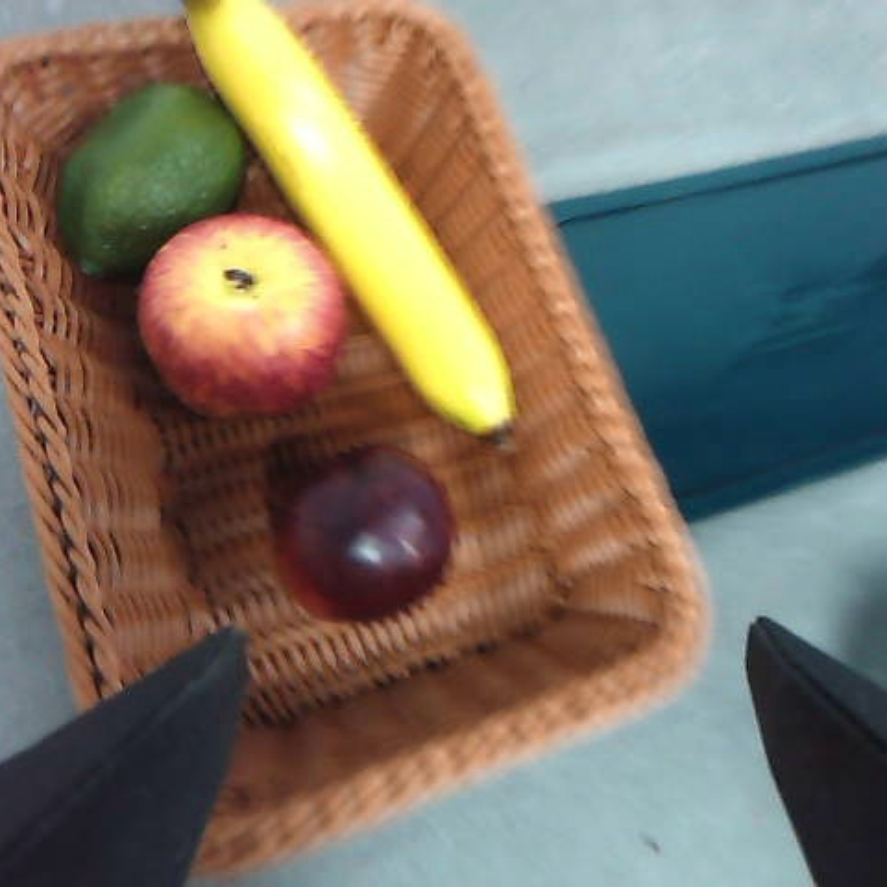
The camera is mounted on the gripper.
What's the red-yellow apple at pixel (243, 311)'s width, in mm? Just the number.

68

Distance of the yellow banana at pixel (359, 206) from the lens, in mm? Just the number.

313

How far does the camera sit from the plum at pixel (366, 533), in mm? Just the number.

261

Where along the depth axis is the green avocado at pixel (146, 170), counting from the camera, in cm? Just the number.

29.3

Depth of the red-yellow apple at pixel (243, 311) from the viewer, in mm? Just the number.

270

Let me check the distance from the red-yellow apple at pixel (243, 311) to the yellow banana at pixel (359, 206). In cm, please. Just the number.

7.0

